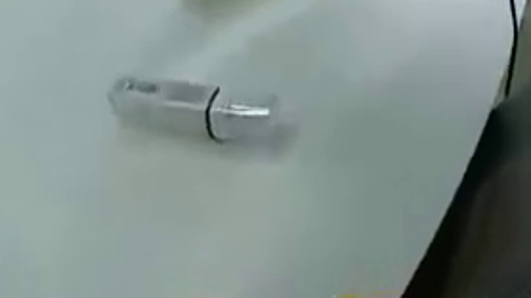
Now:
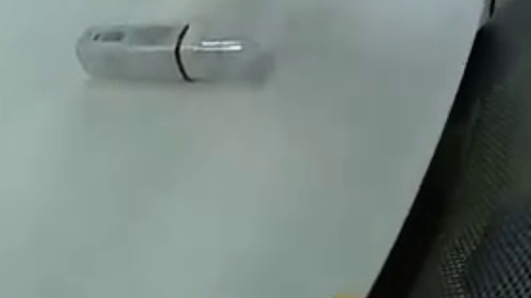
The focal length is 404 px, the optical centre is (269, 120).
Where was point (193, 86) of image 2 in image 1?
[219, 146]
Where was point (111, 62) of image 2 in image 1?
[142, 112]
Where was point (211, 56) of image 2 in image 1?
[238, 119]
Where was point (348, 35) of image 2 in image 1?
[370, 109]
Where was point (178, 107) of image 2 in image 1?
[204, 163]
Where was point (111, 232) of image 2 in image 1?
[129, 273]
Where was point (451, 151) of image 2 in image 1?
[457, 228]
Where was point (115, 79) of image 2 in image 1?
[145, 127]
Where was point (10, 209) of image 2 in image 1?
[30, 236]
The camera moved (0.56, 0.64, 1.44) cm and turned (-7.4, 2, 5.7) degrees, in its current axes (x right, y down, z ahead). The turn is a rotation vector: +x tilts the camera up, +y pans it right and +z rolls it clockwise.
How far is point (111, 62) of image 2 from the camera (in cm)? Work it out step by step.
In image 1: (142, 112)
Lens distortion: too large to triangulate
Depth by eye ≈ 24.8 cm
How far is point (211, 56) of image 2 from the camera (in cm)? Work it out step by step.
In image 1: (238, 119)
Lens distortion: small
Without the rotation = (238, 119) rotated by (7.4, -2, -5.7) degrees = (221, 70)
Parallax in y = 70 − 56 = 14 px
Pixels from centre = 70 − 120 = -50 px
Depth = (focal length × move down − pixels from centre × move ahead) ÷ parallax = (404 × 0.64 − (-50) × 1.44) ÷ 14 = (258.56 − (-72)) ÷ 14 = 330.56 ÷ 14 = 23.6 cm
